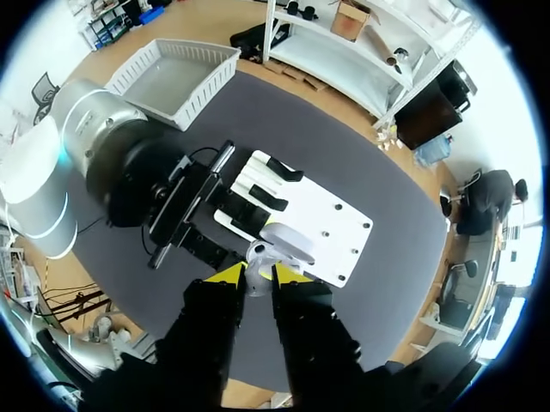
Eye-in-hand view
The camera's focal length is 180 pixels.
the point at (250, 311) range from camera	30.2cm.
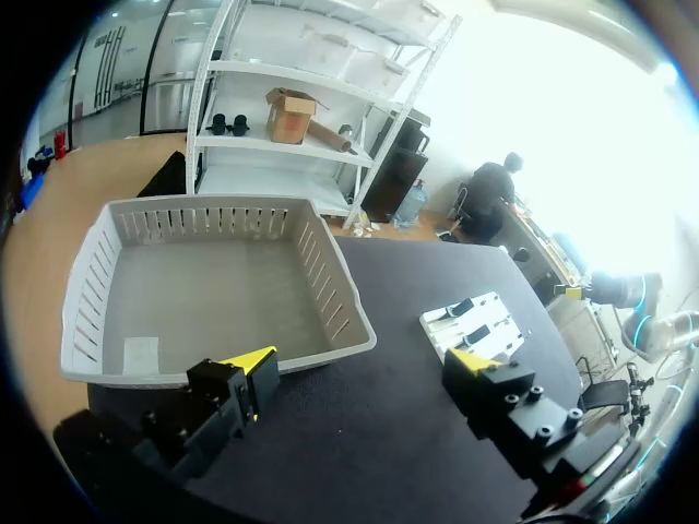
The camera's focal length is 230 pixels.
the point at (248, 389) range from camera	7.4cm.
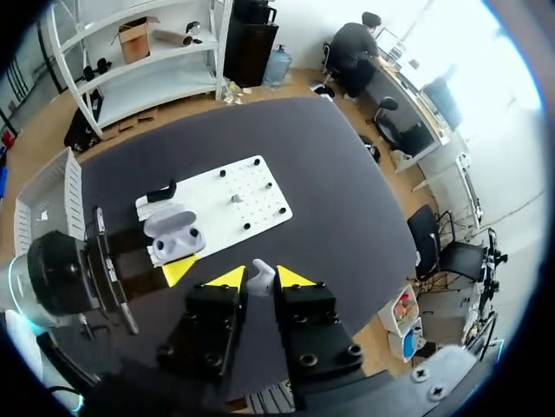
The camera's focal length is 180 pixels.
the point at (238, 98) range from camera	146.5cm.
